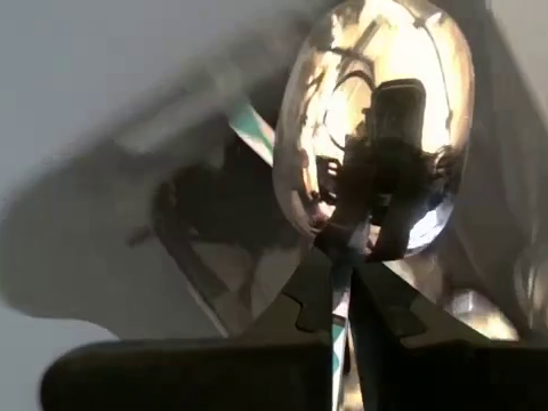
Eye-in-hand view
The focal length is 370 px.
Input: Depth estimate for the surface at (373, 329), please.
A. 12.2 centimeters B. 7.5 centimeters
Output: B. 7.5 centimeters
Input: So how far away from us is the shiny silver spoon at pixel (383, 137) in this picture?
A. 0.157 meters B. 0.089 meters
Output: B. 0.089 meters
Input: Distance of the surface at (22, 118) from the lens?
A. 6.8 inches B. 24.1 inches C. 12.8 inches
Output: A. 6.8 inches
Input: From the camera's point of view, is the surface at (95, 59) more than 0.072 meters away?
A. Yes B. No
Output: A. Yes
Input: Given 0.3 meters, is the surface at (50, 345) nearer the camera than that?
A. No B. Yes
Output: B. Yes
